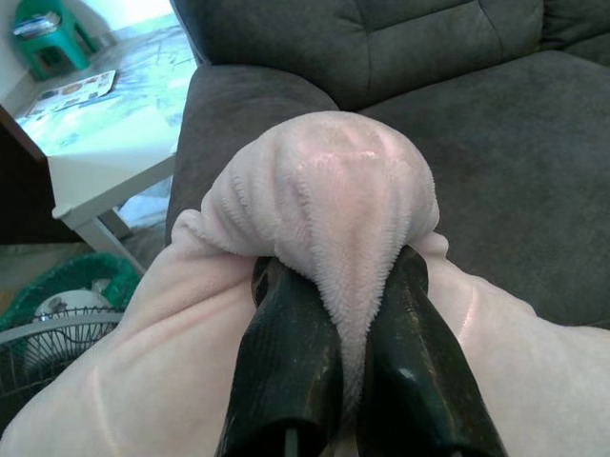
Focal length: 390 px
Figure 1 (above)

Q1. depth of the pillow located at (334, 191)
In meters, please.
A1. 0.068 meters

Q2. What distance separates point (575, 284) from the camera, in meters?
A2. 0.429 meters

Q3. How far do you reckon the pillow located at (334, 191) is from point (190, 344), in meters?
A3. 0.071 meters

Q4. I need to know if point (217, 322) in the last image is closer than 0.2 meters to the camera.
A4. yes

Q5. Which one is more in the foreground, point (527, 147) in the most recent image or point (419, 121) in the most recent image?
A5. point (527, 147) in the most recent image

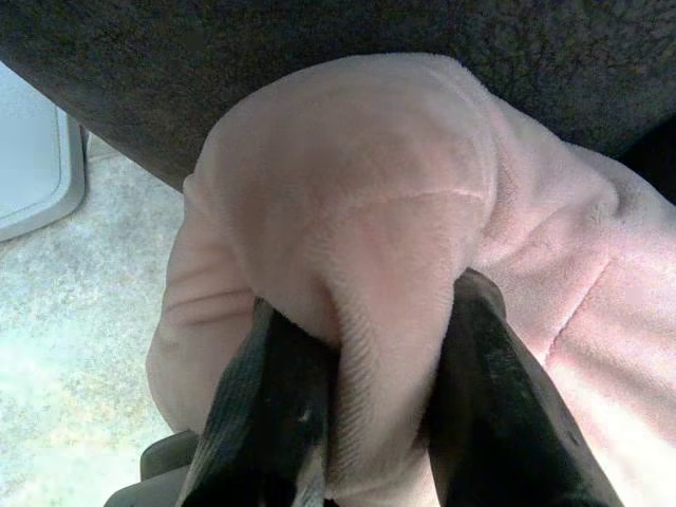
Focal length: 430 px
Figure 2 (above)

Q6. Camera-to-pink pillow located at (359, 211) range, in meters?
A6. 0.058 meters

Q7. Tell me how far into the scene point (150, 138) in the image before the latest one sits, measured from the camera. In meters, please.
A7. 0.970 meters

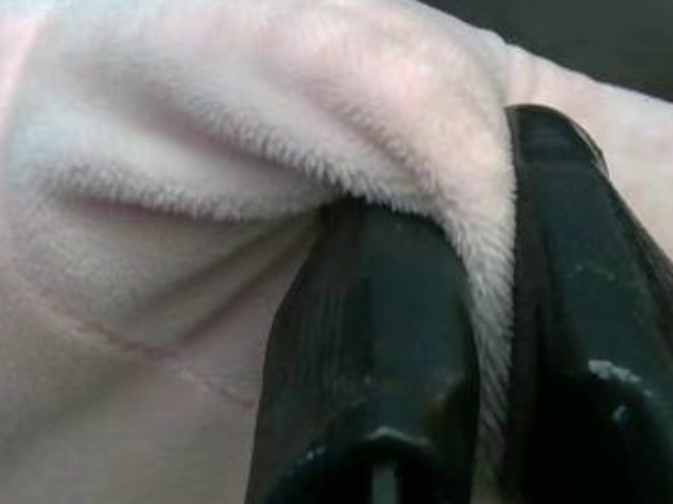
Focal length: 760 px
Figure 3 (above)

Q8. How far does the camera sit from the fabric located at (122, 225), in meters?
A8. 0.078 meters

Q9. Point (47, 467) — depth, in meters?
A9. 0.096 meters

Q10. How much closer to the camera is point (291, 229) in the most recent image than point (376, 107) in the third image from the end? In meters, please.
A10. 0.650 meters

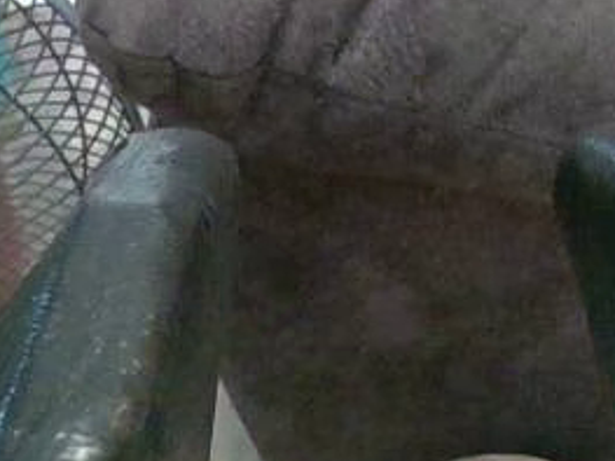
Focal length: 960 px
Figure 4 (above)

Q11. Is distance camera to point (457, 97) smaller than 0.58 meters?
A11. yes

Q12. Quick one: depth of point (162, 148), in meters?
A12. 0.087 meters

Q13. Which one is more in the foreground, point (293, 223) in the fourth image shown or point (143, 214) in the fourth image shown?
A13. point (143, 214) in the fourth image shown

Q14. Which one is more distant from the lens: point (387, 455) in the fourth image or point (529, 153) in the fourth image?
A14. point (387, 455) in the fourth image

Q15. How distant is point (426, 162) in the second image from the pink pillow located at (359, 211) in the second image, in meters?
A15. 0.013 meters

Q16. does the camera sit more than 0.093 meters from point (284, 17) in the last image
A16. yes

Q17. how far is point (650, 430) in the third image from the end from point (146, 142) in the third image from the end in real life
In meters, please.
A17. 0.166 meters

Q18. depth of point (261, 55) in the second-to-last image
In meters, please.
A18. 0.069 meters

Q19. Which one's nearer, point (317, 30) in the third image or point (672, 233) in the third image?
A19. point (317, 30) in the third image

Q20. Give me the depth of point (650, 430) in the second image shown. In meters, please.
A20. 0.098 meters

